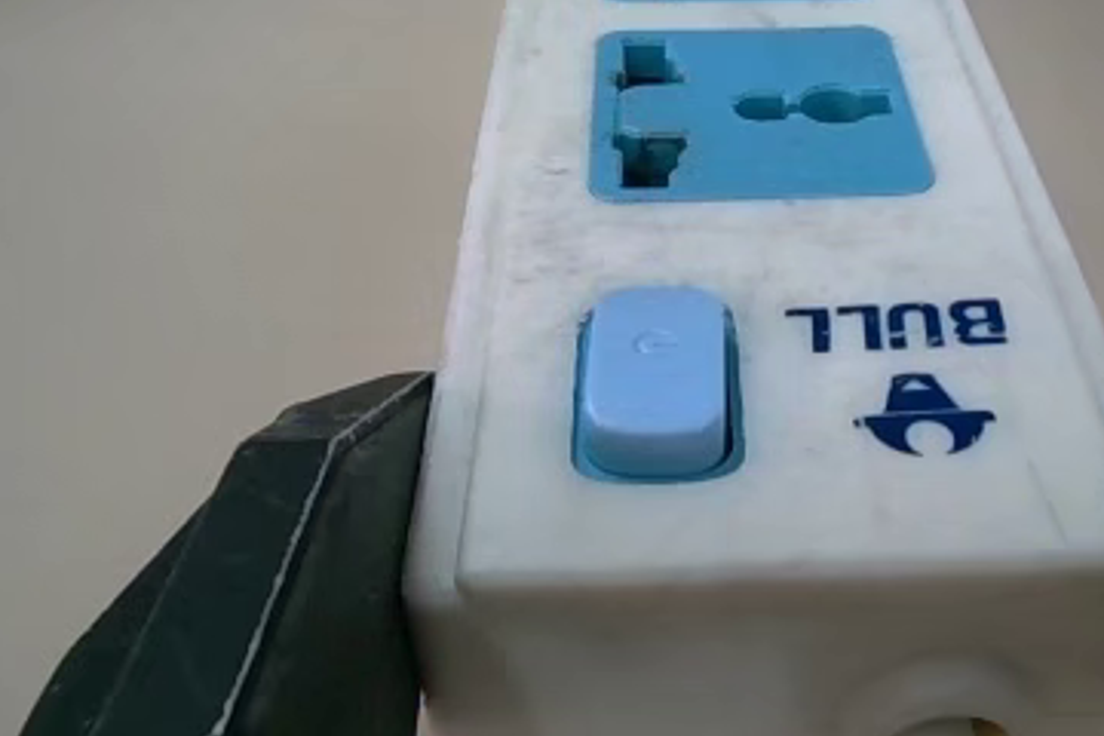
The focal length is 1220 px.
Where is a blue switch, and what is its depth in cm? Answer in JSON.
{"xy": [648, 384], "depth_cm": 8.6}
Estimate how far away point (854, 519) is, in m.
0.081
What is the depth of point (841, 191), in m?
0.109
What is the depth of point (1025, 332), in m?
0.094
